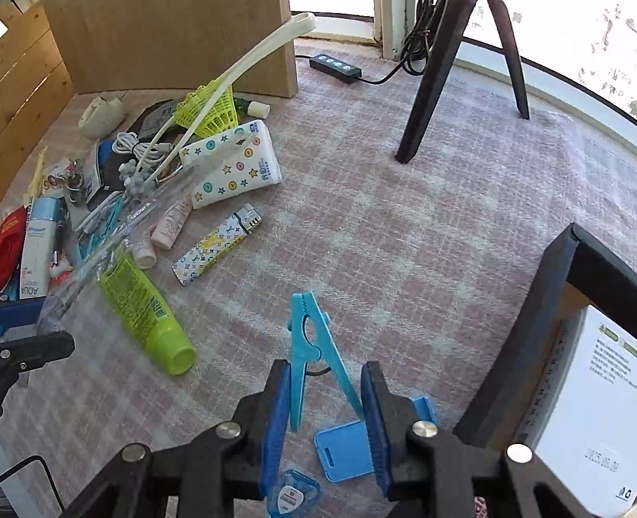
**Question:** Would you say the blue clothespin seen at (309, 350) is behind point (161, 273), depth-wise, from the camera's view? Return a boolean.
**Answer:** false

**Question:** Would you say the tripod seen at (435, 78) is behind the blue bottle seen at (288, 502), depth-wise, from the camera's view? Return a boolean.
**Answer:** true

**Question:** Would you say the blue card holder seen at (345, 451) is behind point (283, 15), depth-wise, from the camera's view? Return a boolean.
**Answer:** false

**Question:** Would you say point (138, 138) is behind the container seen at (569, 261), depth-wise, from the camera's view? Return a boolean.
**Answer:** true

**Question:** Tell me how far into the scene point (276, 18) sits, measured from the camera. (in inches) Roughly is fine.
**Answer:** 10 inches

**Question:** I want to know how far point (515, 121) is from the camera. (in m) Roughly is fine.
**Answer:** 0.27 meters

